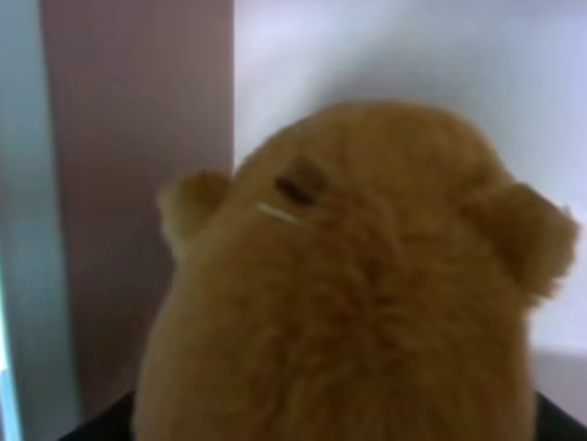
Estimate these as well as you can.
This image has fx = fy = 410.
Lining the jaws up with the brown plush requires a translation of 0.7 centimetres to the right and 3.9 centimetres up.
